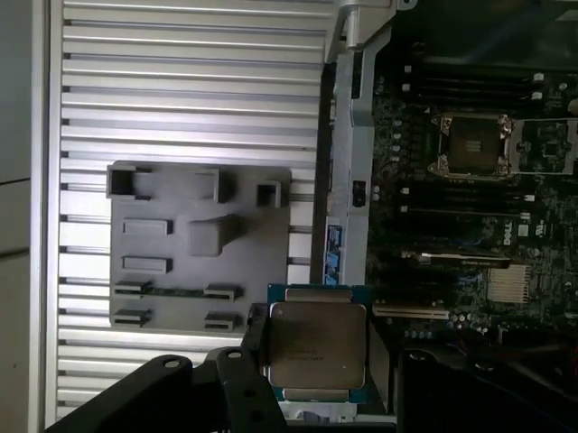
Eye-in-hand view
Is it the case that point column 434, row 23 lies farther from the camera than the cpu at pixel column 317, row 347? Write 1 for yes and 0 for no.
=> 1
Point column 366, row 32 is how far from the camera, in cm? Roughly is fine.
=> 26 centimetres
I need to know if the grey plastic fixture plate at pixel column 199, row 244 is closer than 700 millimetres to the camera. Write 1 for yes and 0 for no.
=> 1
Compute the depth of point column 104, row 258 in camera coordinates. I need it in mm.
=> 447 millimetres
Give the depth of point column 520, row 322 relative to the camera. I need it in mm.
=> 424 millimetres
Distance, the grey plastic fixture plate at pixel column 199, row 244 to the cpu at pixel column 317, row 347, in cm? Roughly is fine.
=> 17 centimetres
